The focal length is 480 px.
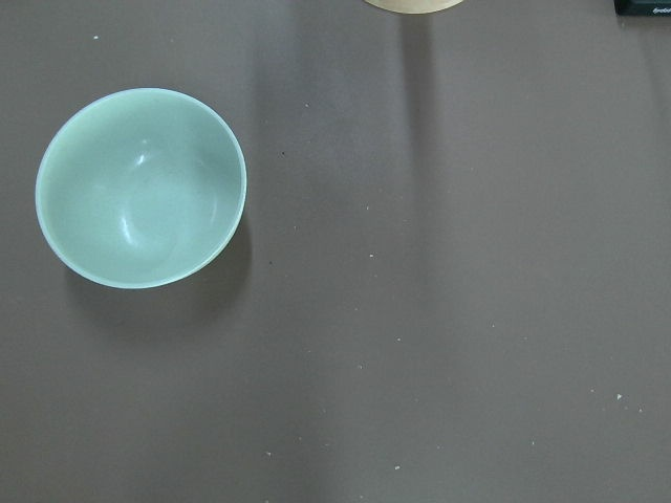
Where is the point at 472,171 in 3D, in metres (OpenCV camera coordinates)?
(0.106, -0.061, 0.378)

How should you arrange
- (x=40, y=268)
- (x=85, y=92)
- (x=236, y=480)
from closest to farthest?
(x=236, y=480)
(x=40, y=268)
(x=85, y=92)

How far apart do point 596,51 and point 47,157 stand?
0.425 m

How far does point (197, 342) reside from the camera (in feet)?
1.143

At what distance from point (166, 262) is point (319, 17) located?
0.236 metres

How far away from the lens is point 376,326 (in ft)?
1.157

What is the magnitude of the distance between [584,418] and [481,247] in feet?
0.459

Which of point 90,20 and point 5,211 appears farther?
point 90,20

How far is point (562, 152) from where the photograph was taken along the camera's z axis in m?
0.382

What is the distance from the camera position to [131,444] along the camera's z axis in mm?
333

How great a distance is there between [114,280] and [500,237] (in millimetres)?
274

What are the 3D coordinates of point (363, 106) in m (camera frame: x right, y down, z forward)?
(0.021, -0.115, 0.387)

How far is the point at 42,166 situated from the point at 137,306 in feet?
0.372

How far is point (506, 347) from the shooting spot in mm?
352

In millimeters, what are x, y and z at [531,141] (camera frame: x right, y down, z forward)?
(154, -86, 384)

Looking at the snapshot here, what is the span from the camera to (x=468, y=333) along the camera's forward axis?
0.353 meters

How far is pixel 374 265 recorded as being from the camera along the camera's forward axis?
362 mm

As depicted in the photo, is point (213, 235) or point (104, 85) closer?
point (213, 235)

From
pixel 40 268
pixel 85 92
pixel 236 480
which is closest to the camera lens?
pixel 236 480

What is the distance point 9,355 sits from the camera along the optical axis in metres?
0.343

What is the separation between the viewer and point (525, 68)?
0.396 m

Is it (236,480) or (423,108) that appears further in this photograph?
(423,108)

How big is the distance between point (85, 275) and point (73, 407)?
102 millimetres
